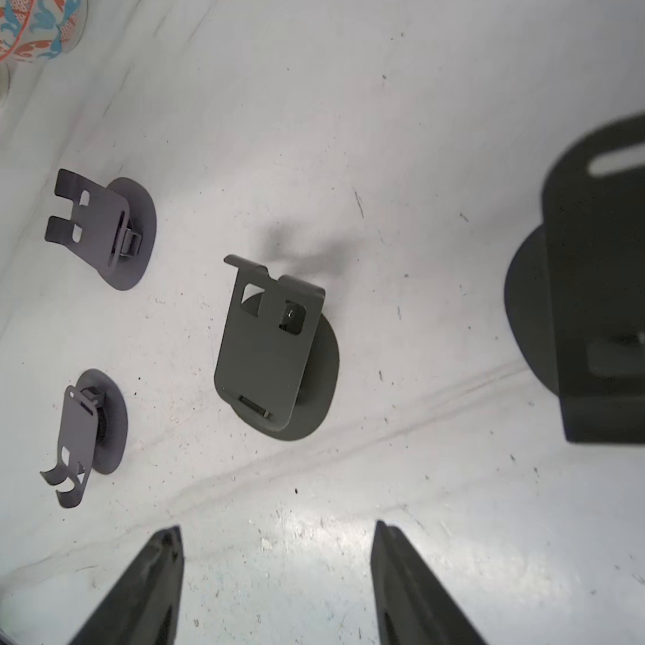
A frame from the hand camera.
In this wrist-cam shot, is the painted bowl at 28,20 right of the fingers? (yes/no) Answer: No.
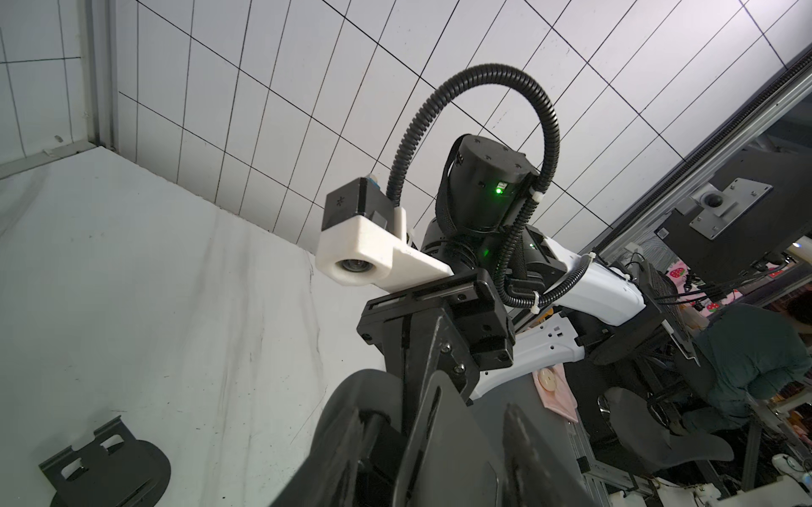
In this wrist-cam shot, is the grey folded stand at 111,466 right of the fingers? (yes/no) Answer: No.
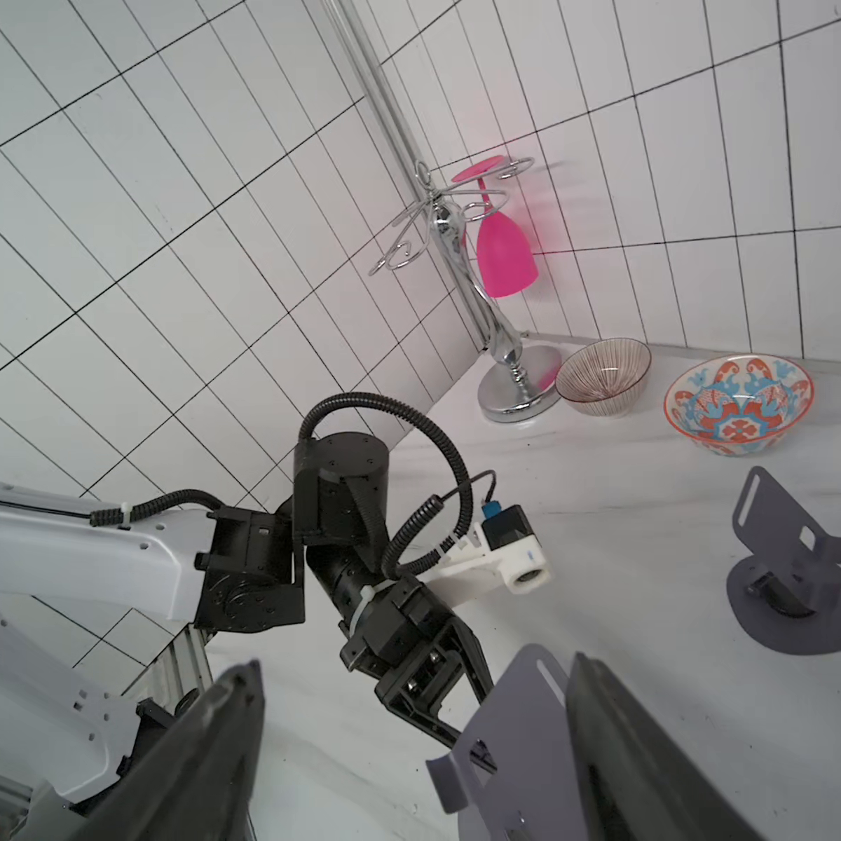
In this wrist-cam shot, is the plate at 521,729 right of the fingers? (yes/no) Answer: Yes.
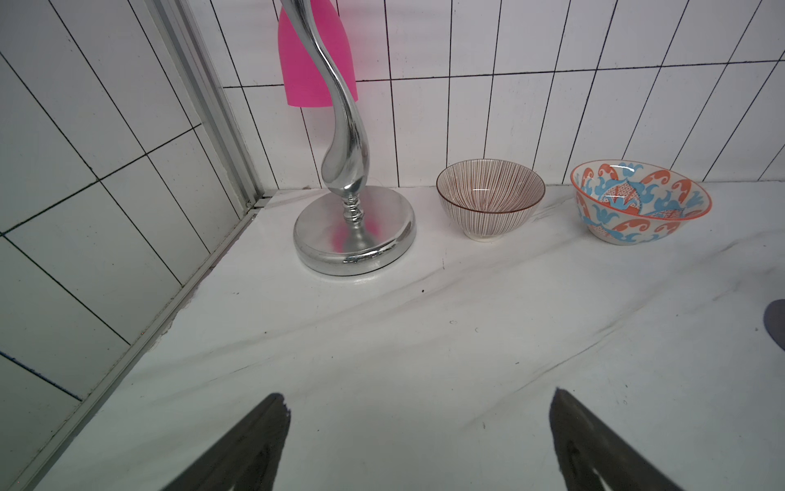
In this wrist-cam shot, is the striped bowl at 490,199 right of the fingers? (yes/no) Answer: Yes.
